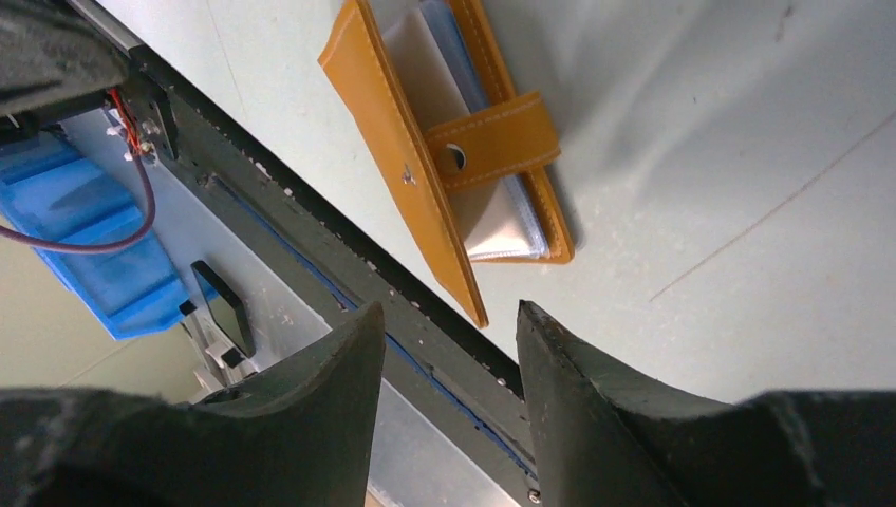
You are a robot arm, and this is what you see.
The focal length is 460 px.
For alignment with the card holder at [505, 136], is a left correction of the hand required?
no

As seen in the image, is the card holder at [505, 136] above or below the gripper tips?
above

